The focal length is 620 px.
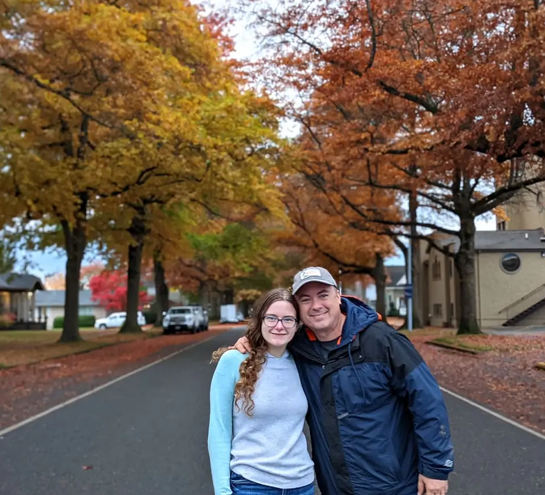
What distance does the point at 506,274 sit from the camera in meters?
35.0

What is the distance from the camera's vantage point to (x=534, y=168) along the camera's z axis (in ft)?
65.7

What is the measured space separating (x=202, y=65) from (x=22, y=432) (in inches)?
618

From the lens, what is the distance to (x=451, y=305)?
3905 centimetres

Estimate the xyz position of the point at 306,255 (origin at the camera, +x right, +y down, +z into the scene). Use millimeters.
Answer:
(2498, 562, 44817)

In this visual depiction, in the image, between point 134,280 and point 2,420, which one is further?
point 134,280

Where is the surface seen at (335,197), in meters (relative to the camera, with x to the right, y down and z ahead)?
(3.03, -2.41, 29.69)

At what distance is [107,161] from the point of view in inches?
747

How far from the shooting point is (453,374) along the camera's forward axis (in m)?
14.1

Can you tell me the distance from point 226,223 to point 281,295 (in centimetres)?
3716

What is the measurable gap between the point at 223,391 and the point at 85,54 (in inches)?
598

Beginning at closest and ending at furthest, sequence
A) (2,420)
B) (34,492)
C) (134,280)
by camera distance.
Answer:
(34,492)
(2,420)
(134,280)

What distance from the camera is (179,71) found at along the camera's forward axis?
59.1 ft

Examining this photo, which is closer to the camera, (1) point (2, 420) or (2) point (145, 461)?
(2) point (145, 461)

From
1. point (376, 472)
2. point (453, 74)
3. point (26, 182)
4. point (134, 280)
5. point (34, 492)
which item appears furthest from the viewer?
point (134, 280)

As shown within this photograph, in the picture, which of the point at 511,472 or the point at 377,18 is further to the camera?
the point at 377,18

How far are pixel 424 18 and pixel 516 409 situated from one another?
11081 millimetres

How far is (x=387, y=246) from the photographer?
34328mm

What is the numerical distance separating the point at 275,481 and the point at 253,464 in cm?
12

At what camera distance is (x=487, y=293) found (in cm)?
3511

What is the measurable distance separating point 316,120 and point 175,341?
11.9 m

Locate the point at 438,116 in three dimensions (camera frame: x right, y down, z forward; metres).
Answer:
(3.65, -2.87, 13.55)

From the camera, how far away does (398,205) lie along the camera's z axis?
33.5 m
